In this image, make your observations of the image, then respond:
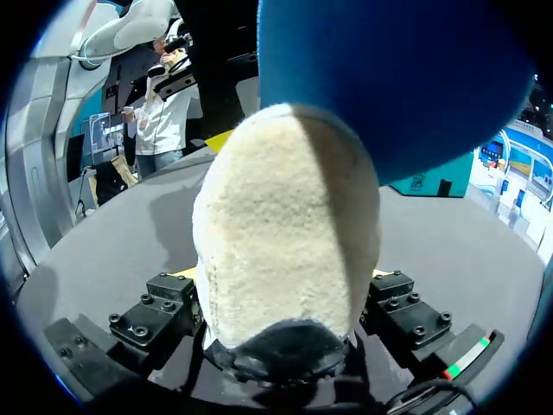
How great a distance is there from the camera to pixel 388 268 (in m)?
0.150

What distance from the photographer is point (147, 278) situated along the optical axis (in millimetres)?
122

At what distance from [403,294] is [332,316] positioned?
1.66 inches

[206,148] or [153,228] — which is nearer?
[153,228]

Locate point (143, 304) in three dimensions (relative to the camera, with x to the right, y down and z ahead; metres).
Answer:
(-0.057, 0.044, 0.051)

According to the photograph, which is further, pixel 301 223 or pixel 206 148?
pixel 206 148

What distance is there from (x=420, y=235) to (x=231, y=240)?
26.0 cm

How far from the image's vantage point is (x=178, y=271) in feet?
0.458

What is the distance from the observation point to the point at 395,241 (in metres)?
0.190

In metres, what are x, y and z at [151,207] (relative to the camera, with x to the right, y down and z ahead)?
(-0.208, 0.015, 0.244)

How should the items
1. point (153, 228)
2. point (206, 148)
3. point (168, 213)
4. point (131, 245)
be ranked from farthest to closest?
point (206, 148) → point (168, 213) → point (153, 228) → point (131, 245)

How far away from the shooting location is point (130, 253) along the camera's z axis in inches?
5.71

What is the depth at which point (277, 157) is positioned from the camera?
0.047 metres

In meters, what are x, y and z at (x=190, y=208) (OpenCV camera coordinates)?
(-0.134, 0.015, 0.251)

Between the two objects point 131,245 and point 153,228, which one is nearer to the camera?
point 131,245

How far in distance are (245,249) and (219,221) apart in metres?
0.011

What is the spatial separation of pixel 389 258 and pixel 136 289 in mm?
248

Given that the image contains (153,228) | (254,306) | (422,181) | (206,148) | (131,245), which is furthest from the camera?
(206,148)

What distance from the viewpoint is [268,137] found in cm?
4.7

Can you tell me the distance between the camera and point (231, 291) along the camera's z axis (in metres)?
0.048

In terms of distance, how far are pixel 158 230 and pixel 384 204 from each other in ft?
1.170

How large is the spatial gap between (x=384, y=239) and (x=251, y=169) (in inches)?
8.20

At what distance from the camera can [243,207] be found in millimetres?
50
